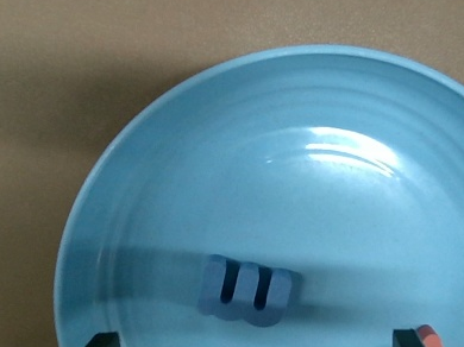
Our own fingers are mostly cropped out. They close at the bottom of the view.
<question>In this image, is the glossy blue plate at column 345, row 166 less than 5 centimetres from the tips of the fingers?</question>
<answer>No</answer>
